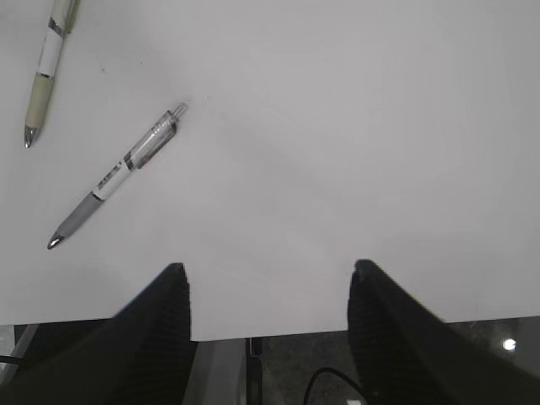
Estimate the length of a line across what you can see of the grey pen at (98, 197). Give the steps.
Real size ≈ 15.1 cm
Endpoints: (49, 249), (186, 106)
Size in the image = √((186 − 49)² + (249 − 106)²) = 198 px
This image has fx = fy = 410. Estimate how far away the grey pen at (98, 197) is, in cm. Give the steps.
Distance from the camera = focal length × real size ÷ size in the image = 410 × 15.1 ÷ 198 = 31.3 cm
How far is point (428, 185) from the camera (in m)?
0.335
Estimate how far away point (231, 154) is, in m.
0.325
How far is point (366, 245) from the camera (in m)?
0.337
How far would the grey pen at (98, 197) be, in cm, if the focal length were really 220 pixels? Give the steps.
Distance from the camera = focal length × real size ÷ size in the image = 220 × 15.1 ÷ 198 = 16.8 cm
